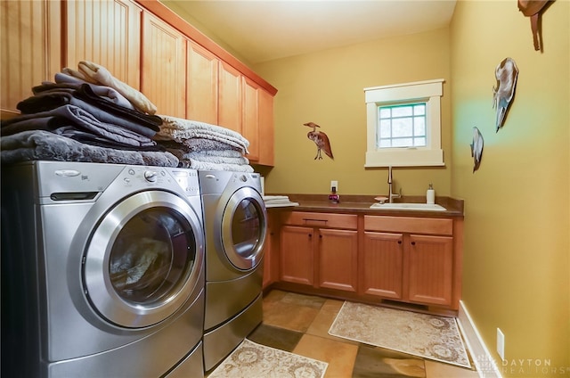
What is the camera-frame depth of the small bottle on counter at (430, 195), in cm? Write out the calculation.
Opposite edges: (430, 183), (430, 204)
Real span across the line of sight ≈ 19.9 cm
Span in the image = 204 − 183 = 21 px
Focal length ≈ 250 px
Distance from the camera = focal length × real span ÷ span in the image = 250 × 19.9 ÷ 21 = 236.9 cm
